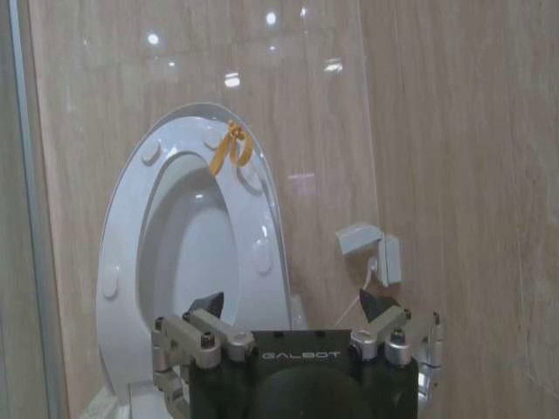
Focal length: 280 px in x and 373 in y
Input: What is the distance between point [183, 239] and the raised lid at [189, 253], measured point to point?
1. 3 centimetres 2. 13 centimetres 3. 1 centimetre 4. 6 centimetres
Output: 1
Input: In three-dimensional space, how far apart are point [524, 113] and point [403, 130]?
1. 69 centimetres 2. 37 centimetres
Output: 2
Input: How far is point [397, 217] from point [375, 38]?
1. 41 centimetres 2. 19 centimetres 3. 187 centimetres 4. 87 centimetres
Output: 1
